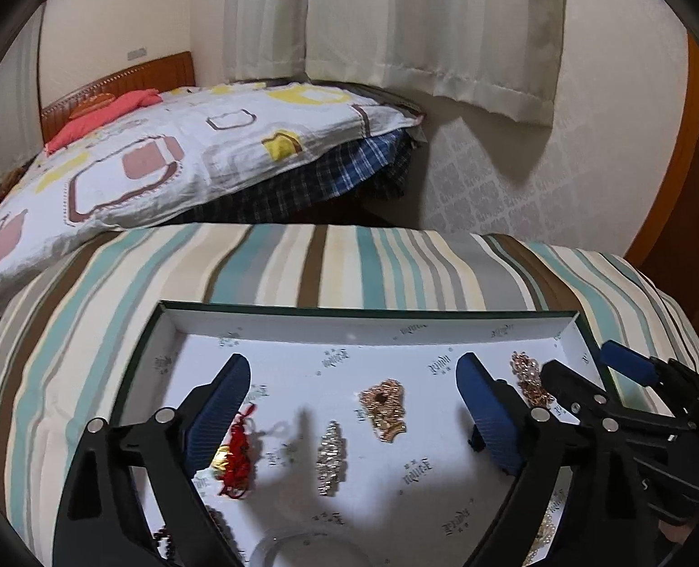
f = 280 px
**Question:** Range to the surface at (587, 336)?
a) 4.5 centimeters
b) 8.6 centimeters
c) 16.4 centimeters
d) 2.4 centimeters
**Answer:** c)

**Question:** Tell me how far into the scene the surface at (438, 474) sits, measured from the camera.
a) 12.9 centimeters
b) 24.7 centimeters
**Answer:** a)

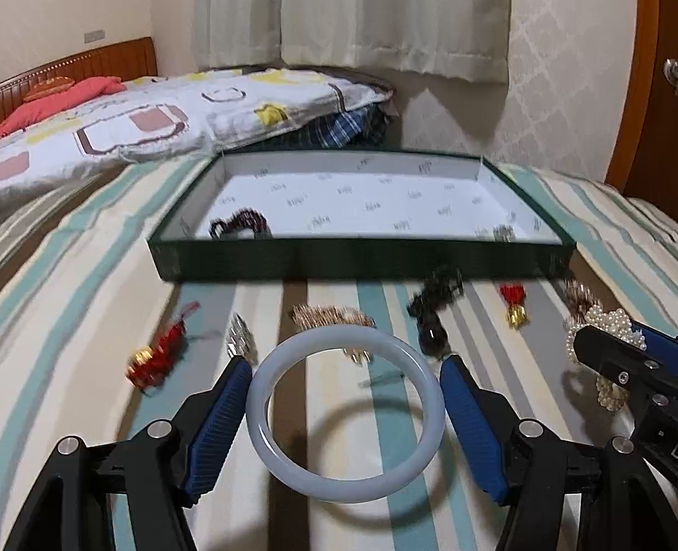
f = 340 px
**Question:** Range to the surface at (408, 135)?
a) 106.2 centimeters
b) 49.1 centimeters
**Answer:** a)

**Question:** Tell me how far into the scene the surface at (619, 226) sits, measured from the camera.
a) 34.4 centimeters
b) 56.7 centimeters
c) 93.5 centimeters
d) 20.9 centimeters
**Answer:** a)

